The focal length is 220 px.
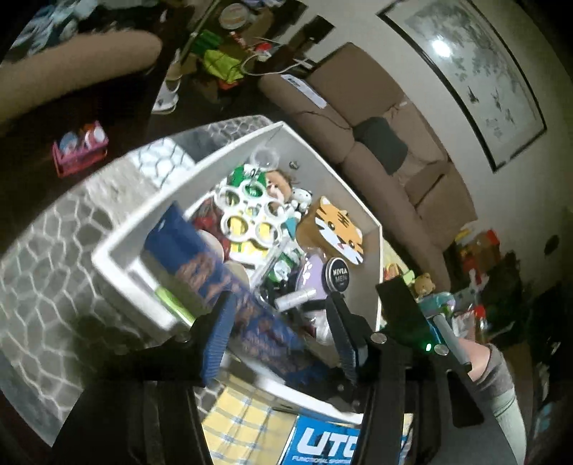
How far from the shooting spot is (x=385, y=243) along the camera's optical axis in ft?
2.226

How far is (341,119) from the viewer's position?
1.232m

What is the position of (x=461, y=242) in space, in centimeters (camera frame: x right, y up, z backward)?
(182.0, -5.1, -167.4)

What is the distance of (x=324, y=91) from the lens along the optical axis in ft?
4.221

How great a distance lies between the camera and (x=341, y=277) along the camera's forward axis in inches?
12.87

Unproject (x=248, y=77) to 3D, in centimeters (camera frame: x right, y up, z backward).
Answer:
(-18.2, 89.8, -99.2)

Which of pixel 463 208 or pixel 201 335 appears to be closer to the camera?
pixel 201 335

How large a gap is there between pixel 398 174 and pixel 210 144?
1.401 meters

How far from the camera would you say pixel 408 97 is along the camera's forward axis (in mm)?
1183

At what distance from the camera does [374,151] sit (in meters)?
1.239

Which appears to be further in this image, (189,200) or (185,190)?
(189,200)

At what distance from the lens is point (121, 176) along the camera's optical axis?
24.1 centimetres

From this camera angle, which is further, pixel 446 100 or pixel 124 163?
pixel 446 100

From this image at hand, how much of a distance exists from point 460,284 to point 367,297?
1540 millimetres

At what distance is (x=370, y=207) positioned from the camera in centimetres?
111.5

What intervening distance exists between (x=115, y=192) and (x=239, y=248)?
0.190 metres

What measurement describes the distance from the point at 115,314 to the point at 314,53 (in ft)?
6.457

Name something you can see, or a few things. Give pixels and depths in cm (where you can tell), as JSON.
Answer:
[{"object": "Nivea tin", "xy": [337, 274], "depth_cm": 32.1}, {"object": "white ring holder", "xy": [251, 211]}, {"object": "tiger-face box", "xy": [337, 229], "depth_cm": 40.2}, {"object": "white bin", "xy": [118, 258], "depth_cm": 14.6}, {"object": "blurred blue packet", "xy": [215, 275]}]
